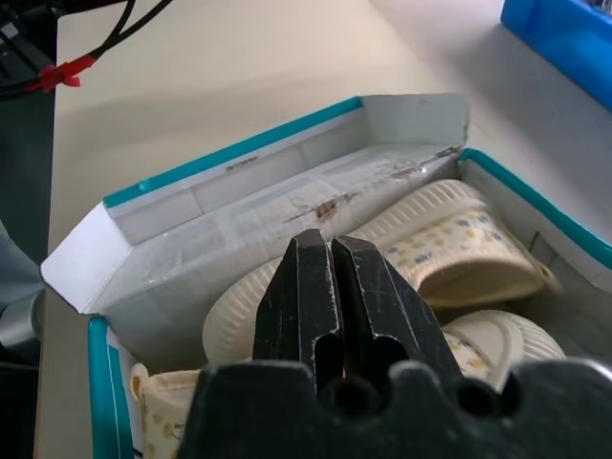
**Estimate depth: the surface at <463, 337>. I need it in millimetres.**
About 158 millimetres from the camera.

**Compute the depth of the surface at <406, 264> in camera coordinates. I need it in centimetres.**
Approximately 16.0 centimetres.

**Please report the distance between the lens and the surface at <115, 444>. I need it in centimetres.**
12.6 centimetres from the camera.

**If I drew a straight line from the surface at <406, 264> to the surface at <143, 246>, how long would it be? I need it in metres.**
About 0.154 metres apart.

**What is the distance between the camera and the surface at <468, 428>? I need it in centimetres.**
About 5.1 centimetres.

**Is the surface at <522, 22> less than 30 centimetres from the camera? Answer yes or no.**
No

